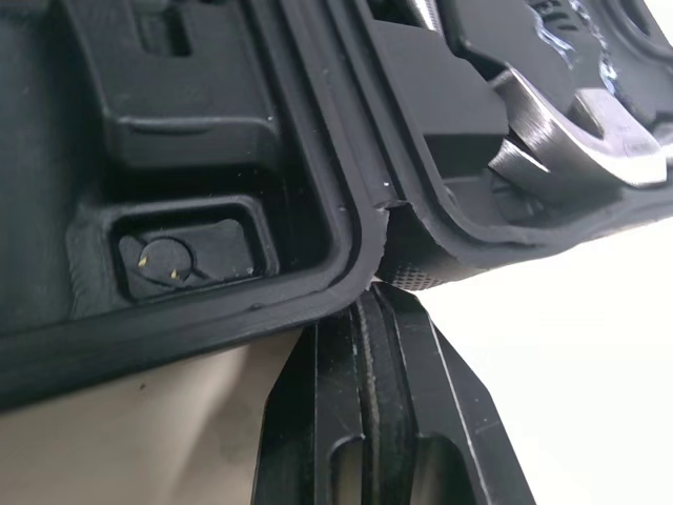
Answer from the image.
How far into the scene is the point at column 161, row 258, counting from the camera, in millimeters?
about 73mm
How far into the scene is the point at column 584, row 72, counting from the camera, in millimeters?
about 126mm
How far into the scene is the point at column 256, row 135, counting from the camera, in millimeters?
about 72mm
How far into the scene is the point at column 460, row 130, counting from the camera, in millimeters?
about 91mm
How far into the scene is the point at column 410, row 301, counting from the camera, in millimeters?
about 79mm
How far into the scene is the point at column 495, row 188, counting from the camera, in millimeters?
about 112mm
